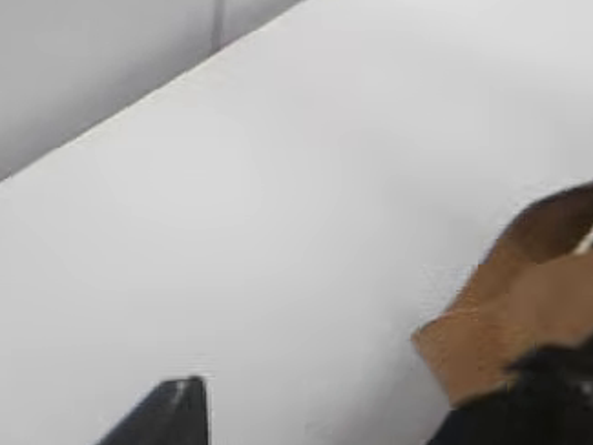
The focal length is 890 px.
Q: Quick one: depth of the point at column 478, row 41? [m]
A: 0.504 m
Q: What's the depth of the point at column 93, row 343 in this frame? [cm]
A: 32.1 cm
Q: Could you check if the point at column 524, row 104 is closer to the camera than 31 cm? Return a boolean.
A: False
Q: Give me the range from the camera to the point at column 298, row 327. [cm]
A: 34.1 cm
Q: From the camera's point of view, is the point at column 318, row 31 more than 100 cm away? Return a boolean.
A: False
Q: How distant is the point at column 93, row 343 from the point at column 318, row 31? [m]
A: 0.236 m
